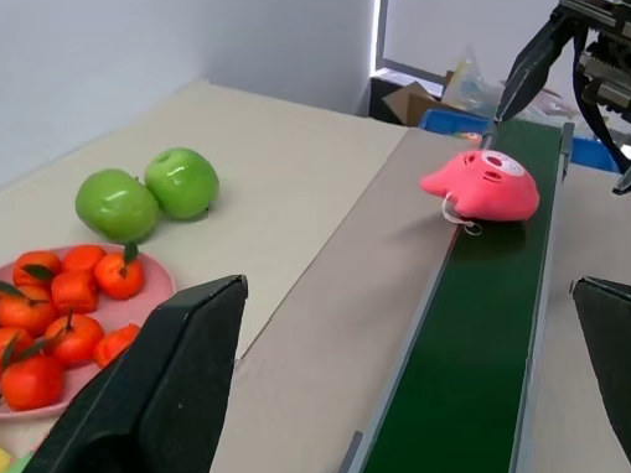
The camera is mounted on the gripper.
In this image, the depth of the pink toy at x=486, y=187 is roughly 40 centimeters.
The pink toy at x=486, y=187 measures 6 centimeters across.
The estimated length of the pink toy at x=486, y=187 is 10 centimeters.
